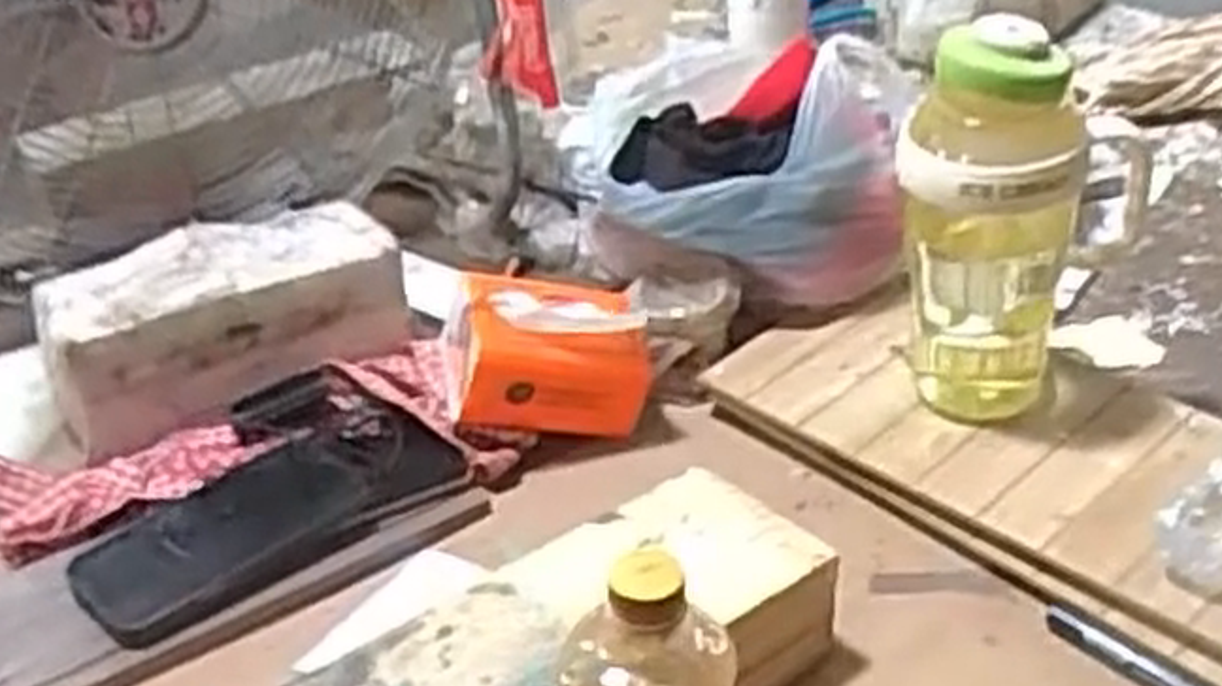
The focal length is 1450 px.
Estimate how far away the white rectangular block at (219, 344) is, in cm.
97.1
